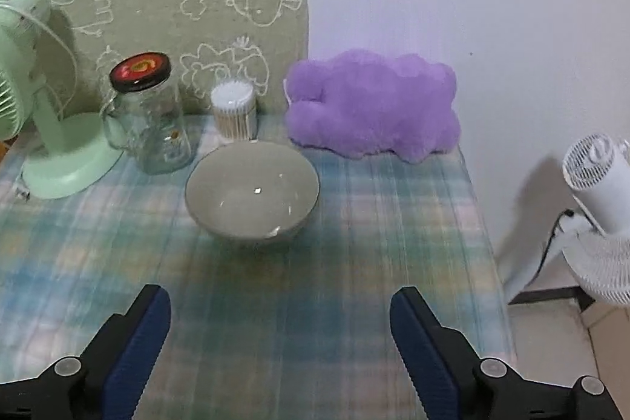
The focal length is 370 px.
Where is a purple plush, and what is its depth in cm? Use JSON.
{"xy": [357, 104], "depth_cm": 42.0}
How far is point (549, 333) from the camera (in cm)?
93.1
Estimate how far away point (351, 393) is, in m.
0.277
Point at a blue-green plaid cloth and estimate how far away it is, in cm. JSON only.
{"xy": [280, 399], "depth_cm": 27.6}
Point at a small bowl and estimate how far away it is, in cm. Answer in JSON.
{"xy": [250, 192], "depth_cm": 38.8}
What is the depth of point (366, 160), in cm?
45.8
